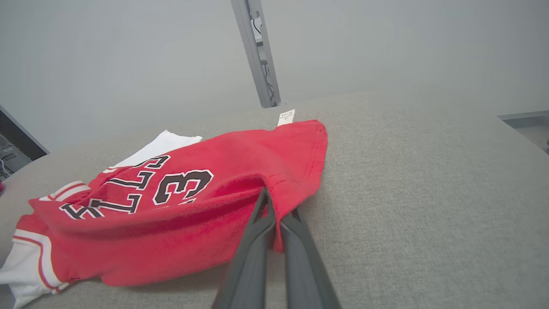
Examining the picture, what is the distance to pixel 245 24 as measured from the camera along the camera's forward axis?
567 millimetres

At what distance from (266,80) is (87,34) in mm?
535

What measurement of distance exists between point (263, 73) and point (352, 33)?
26.7 cm

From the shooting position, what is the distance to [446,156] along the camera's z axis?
0.222m

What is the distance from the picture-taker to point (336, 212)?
0.193m

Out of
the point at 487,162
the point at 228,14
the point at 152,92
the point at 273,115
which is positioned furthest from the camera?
the point at 152,92

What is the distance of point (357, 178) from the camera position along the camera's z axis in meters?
0.218

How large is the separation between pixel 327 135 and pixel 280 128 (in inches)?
2.60

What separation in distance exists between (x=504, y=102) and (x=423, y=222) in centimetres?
76.2

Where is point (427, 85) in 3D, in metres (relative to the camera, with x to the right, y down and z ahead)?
(0.281, -0.127, 0.377)

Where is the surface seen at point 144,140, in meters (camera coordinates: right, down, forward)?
(-0.260, -0.029, 0.422)

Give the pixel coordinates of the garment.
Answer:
(223, 171)

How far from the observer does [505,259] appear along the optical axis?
0.445 ft

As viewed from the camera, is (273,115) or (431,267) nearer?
(431,267)

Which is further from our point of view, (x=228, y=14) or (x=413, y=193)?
(x=228, y=14)

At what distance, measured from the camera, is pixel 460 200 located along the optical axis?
0.579ft

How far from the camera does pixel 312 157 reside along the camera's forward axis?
24.3 cm

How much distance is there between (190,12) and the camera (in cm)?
54.8
